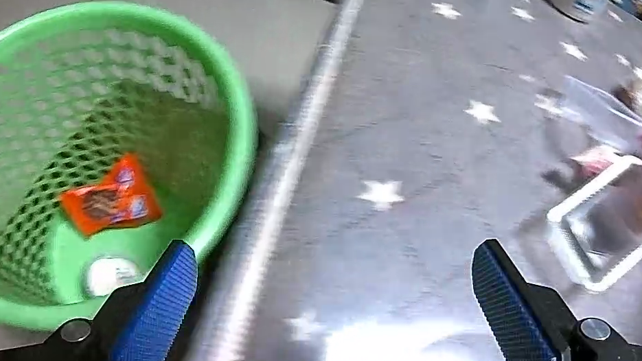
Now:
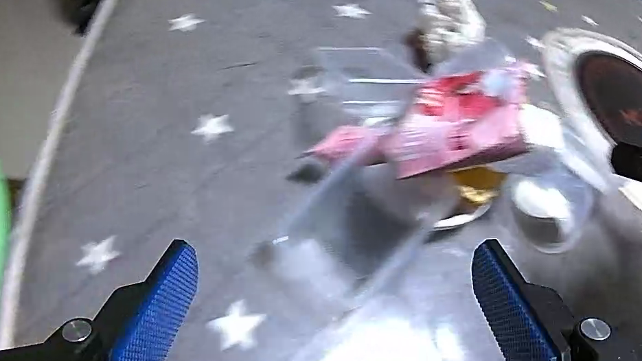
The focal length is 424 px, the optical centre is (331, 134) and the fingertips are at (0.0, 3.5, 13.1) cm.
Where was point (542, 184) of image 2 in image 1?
out of view
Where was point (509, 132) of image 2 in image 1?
out of view
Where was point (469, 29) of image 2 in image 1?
out of view
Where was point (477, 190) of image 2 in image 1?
out of view
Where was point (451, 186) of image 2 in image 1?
out of view
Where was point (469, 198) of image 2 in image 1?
out of view
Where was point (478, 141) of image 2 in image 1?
out of view
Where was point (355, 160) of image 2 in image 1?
[614, 176]
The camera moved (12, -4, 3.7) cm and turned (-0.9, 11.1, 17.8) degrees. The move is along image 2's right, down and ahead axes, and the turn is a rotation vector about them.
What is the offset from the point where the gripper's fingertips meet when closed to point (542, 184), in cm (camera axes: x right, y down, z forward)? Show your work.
In image 1: out of view, so can't triangulate
Depth ≈ 25.8 cm
Right of the camera ≈ 14.2 cm
Down from the camera ≈ 3.4 cm
Offset = (right, down, depth) - fingertips = (14.2, 3.4, 25.8) - (0.0, 3.5, 13.1) = (14.2, -0.1, 12.7) cm
Between the fingers? no
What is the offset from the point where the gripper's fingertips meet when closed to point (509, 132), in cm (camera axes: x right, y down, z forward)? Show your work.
In image 1: out of view, so can't triangulate
Depth ≈ 17.0 cm
Right of the camera ≈ 7.6 cm
Down from the camera ≈ -0.1 cm
Offset = (right, down, depth) - fingertips = (7.6, -0.1, 17.0) - (0.0, 3.5, 13.1) = (7.6, -3.6, 3.9) cm
Between the fingers? no
